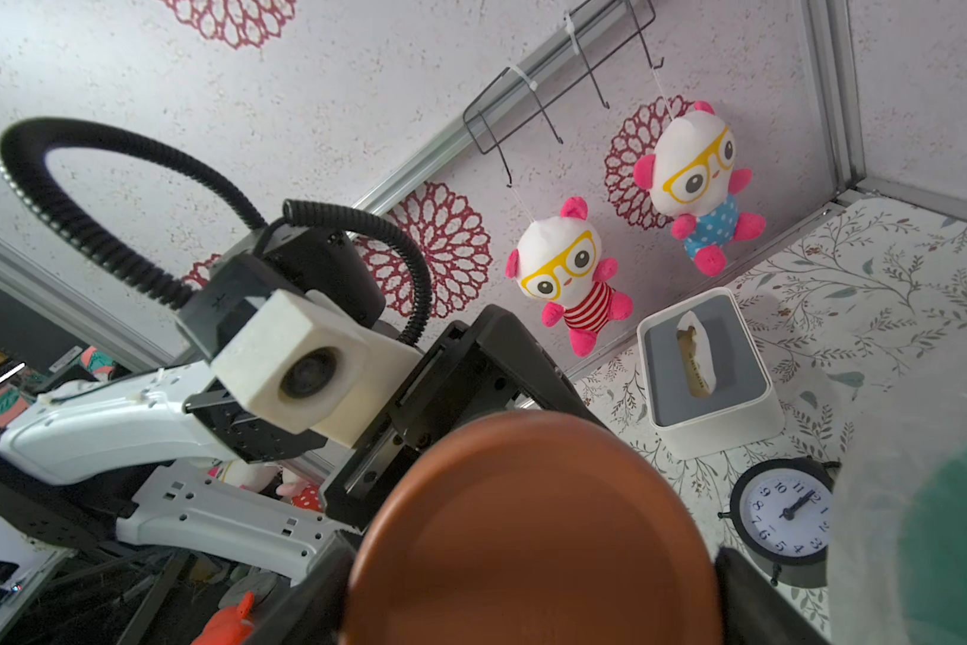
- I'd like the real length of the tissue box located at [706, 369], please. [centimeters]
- 18.8 cm
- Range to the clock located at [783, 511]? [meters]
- 0.335 m
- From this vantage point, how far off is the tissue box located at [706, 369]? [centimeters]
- 44.6 cm
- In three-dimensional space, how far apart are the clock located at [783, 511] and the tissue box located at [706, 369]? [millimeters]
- 155 mm
